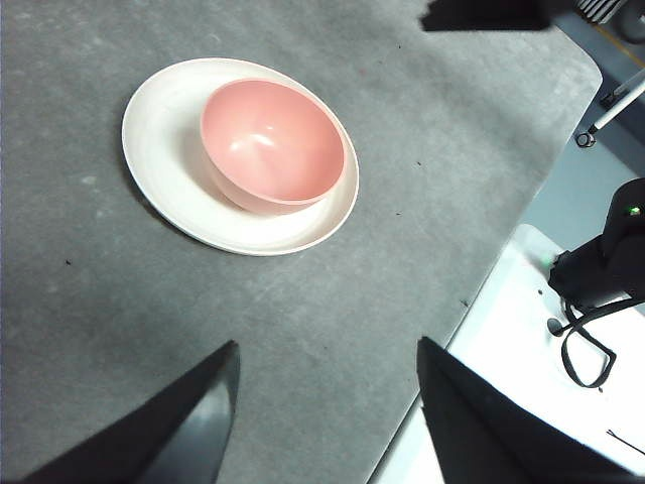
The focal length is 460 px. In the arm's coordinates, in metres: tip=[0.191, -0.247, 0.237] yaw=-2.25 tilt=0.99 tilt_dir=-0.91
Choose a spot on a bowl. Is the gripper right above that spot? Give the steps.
Bowl: at (273, 141)
Spot straight below the gripper: (221, 469)
Offset right in the image ≈ 0.008 m
Offset up in the image ≈ 0.269 m
Image right, in the arm's axes = (cos(yaw), sin(yaw)) = (cos(-2.25), sin(-2.25)) = (-0.628, -0.778)
Image up, in the arm's axes = (-sin(yaw), cos(yaw)) = (0.778, -0.628)
Move = offset right × image right + offset up × image up = 0.008 × (-0.628, -0.778) + 0.269 × (0.778, -0.628) = (0.204, -0.175) m
Target = tip + move = (0.191, -0.247) + (0.204, -0.175) = (0.395, -0.422) m
Distance to move = √(0.204² + (-0.175)²) = 0.269 m
Lined up (within 0.02 m)? 0.269 ≥ 0.02, so no
